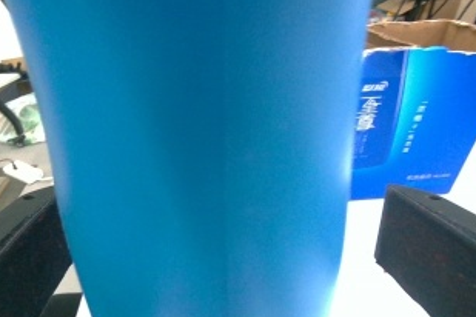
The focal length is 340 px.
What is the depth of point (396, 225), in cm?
8.7
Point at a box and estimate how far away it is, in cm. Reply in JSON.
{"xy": [438, 63], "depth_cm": 28.4}
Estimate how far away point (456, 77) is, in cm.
29.3
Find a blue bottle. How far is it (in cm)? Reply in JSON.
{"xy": [196, 86], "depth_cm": 5.0}
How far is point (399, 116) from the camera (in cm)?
31.3
